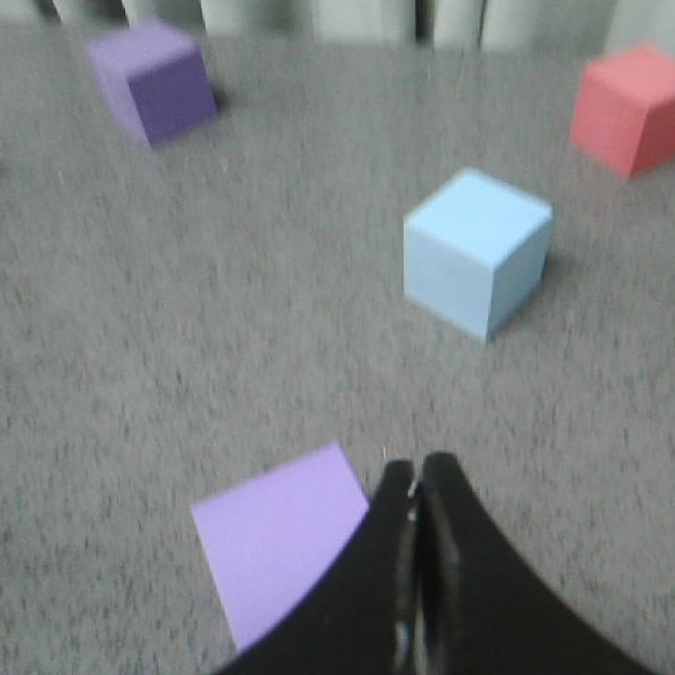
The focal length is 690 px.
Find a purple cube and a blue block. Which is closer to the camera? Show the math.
Purple cube: pixel (149, 66), depth ≈ 47.8 cm
Blue block: pixel (477, 238), depth ≈ 36.4 cm
Depths: 36.4 < 47.8
Closer: blue block
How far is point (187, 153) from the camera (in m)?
0.507
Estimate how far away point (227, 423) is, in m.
0.359
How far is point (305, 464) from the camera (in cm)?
27.7
